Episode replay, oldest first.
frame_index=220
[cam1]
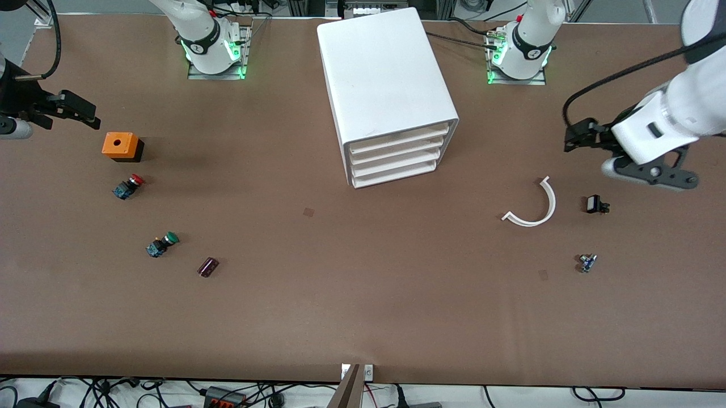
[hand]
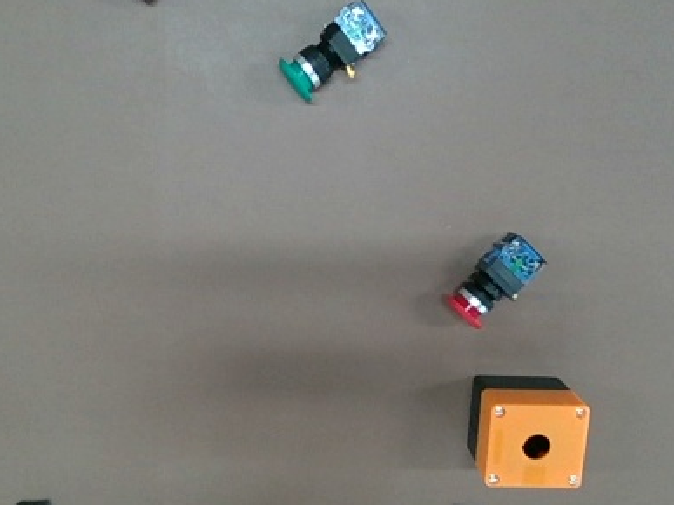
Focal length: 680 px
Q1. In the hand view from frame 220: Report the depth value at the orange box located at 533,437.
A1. Roughly 54.6 centimetres.

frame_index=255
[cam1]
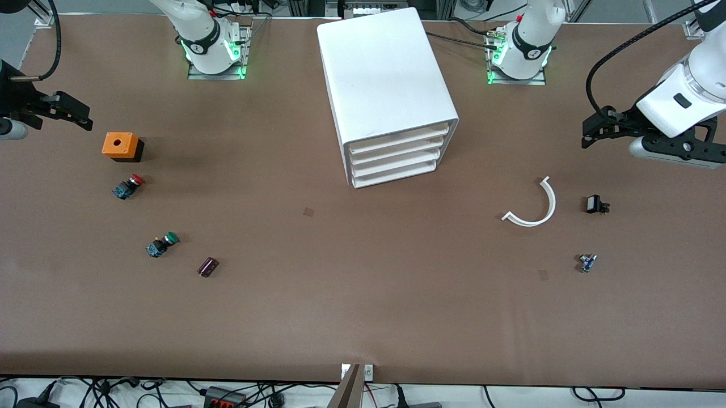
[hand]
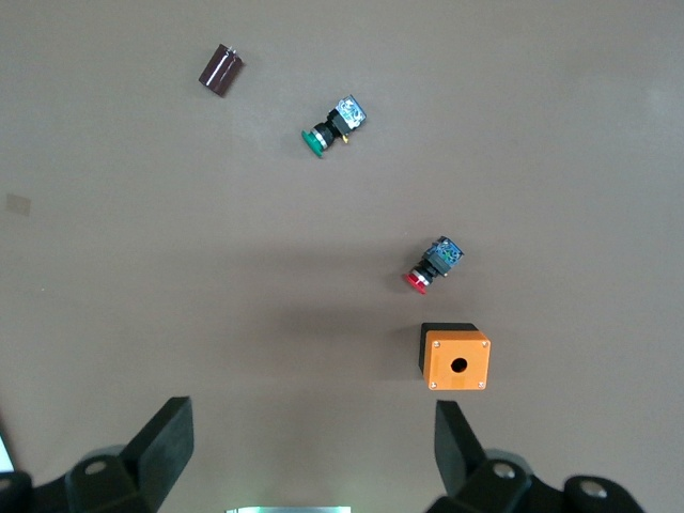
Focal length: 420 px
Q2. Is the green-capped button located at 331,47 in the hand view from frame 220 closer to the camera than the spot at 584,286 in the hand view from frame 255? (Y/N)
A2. Y.

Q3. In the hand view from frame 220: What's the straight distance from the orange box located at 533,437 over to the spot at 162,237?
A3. Roughly 34.3 centimetres.

